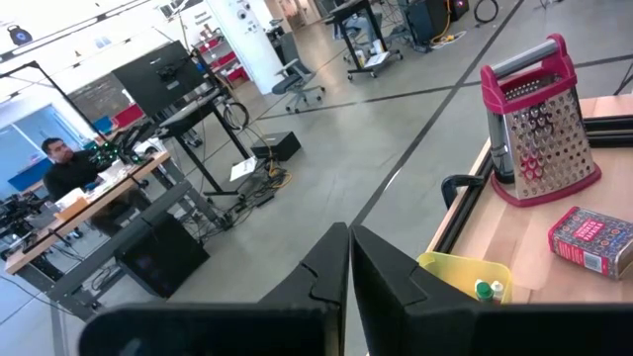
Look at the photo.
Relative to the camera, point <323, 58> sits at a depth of 5.8 m.
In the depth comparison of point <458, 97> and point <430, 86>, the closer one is point <458, 97>.
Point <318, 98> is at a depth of 4.8 m.
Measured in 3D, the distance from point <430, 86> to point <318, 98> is 1.9 m.
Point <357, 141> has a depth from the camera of 3.0 m.
